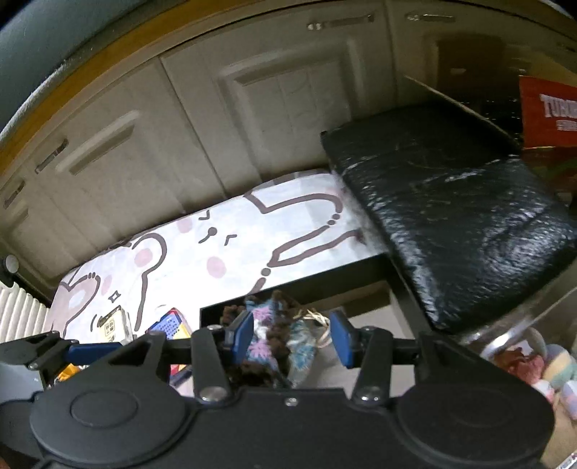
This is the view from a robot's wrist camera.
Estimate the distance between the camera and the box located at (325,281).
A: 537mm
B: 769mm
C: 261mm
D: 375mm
C

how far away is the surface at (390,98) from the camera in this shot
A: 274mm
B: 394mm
B

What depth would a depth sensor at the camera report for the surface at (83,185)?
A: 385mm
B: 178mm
A

